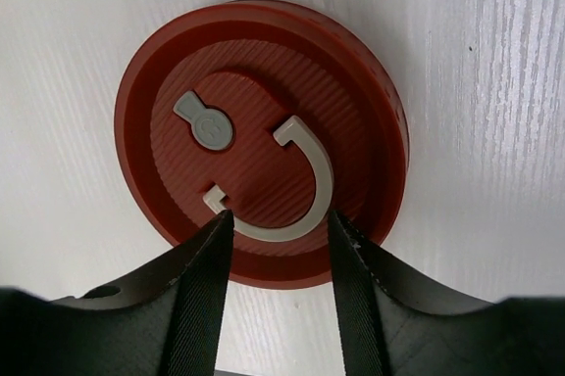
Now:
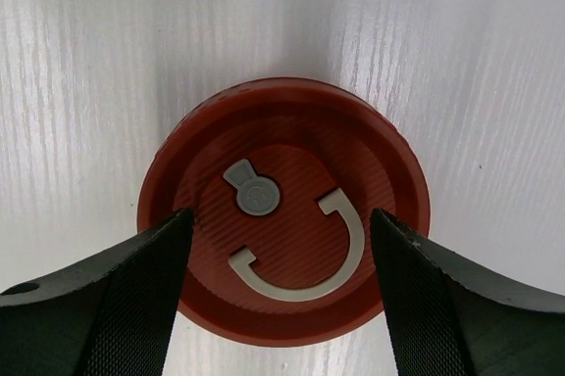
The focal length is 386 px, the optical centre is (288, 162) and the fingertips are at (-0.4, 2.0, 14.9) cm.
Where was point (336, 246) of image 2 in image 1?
[301, 182]
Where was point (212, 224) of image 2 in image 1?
[178, 159]
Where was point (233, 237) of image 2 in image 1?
[200, 172]
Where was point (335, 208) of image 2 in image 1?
[291, 138]
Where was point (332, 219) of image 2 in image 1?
[289, 151]
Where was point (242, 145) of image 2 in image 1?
[187, 77]
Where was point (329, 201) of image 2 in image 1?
[283, 130]
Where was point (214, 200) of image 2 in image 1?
[174, 134]
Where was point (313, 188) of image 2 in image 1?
[259, 117]
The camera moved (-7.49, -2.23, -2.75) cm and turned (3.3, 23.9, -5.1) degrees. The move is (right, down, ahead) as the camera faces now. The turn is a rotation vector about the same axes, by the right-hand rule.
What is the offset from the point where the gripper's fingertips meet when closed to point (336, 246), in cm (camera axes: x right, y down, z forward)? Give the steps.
Same point in image 1: (301, 182)
Lens distortion: small
Corrected for the turn = (301, 182) rotated by (-3.3, -23.9, 5.1) degrees = (129, 201)
Disparity in x = 129 - 336 = -207 px
Pixels from centre = 129 - 288 = -159 px
Depth = (focal length * move right - pixels from centre * move ahead) / disparity = (386 * (-7.49) - (-159) * (-2.75)) / (-207) = (-2891.14 - 437.25) / (-207) = -3328.39 / (-207) = 16.1 cm
Right of the camera = (x - centre x) * depth / focal length = (336 - 288) * 16.1 / 386 = 2.0 cm
Down from the camera = (y - centre y) * depth / focal length = (246 - 162) * 16.1 / 386 = 3.5 cm
Offset = (right, down, depth) - fingertips = (2.0, 3.5, 16.1) - (-0.4, 2.0, 14.9) = (2.4, 1.5, 1.2) cm
If I closed now, would that point be between the fingertips? no
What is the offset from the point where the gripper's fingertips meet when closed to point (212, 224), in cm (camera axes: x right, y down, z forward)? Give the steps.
Same point in image 1: (178, 159)
Lens distortion: small
Corrected for the turn = (178, 159) rotated by (-3.3, -23.9, 5.1) degrees = (-34, 163)
Disparity in x = -34 - 212 = -246 px
Pixels from centre = -34 - 288 = -322 px
Depth = (focal length * move right - pixels from centre * move ahead) / disparity = (386 * (-7.49) - (-322) * (-2.75)) / (-246) = (-2891.14 - 885.5) / (-246) = -3776.64 / (-246) = 15.4 cm
Right of the camera = (x - centre x) * depth / focal length = (212 - 288) * 15.4 / 386 = -3.0 cm
Down from the camera = (y - centre y) * depth / focal length = (224 - 162) * 15.4 / 386 = 2.5 cm
Offset = (right, down, depth) - fingertips = (-3.0, 2.5, 15.4) - (-0.4, 2.0, 14.9) = (-2.6, 0.5, 0.5) cm
If I closed now, would that point be between the fingertips? maybe
